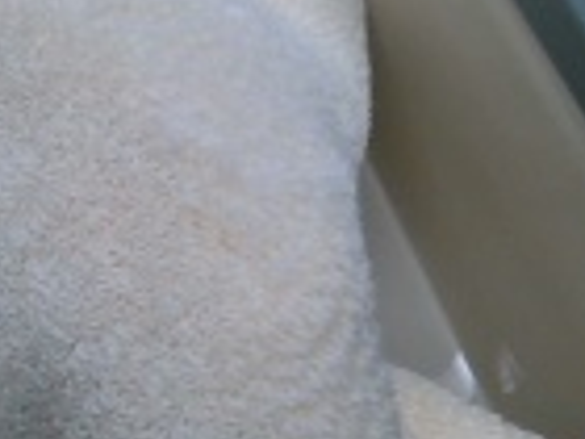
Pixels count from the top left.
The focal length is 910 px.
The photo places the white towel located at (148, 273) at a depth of 10.9 cm.
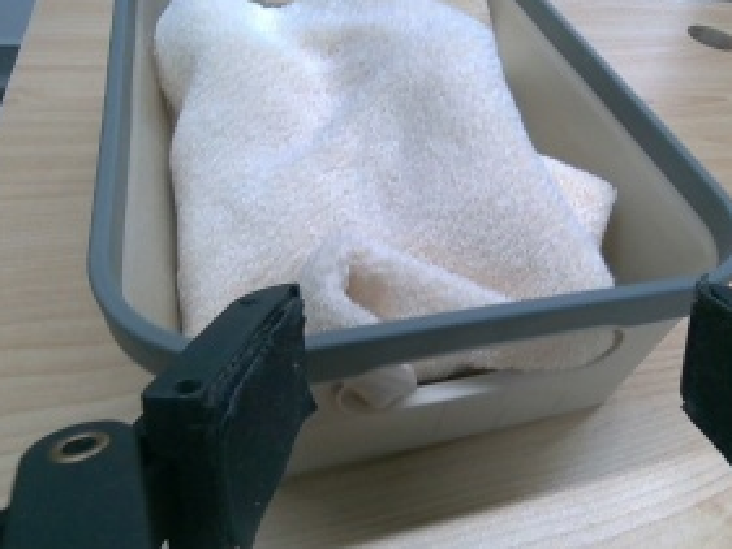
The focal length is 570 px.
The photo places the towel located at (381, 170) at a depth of 19.3 cm.
